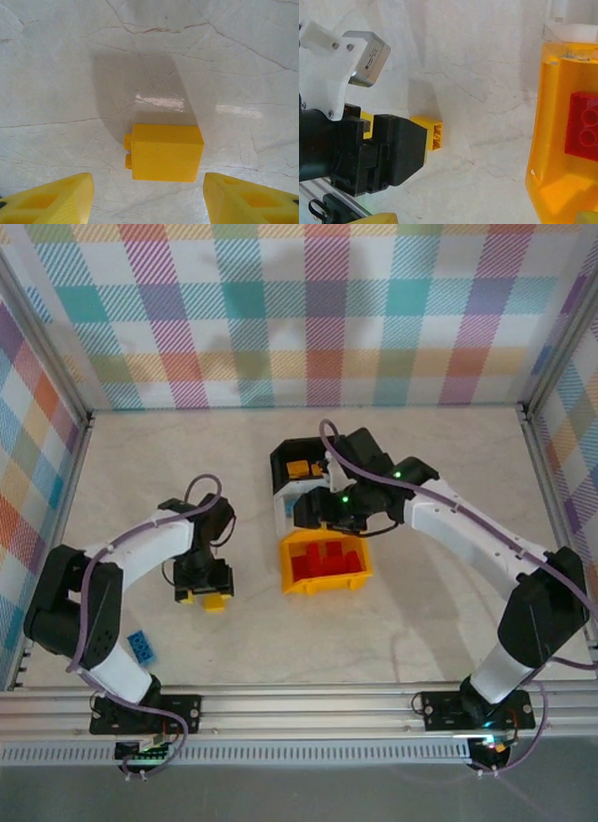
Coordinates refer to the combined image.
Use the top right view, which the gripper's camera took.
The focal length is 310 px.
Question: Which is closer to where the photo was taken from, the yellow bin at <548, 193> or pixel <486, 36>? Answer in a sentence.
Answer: Between the yellow bin at <548, 193> and pixel <486, 36>, the one more in the foreground is the yellow bin at <548, 193>.

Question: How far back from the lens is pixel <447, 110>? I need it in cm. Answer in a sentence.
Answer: The estimated depth of pixel <447, 110> from the camera is 34.7 centimetres.

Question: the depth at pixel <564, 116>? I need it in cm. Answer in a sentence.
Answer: Pixel <564, 116> lies at roughly 22.6 centimetres from the camera.

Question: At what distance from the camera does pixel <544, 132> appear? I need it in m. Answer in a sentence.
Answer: Pixel <544, 132> is at a depth of 0.229 metres.

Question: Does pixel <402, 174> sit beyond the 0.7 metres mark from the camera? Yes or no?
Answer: No

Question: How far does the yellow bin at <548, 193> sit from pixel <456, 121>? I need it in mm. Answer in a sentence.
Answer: A straight line from pixel <456, 121> to the yellow bin at <548, 193> would be 145 millimetres long.

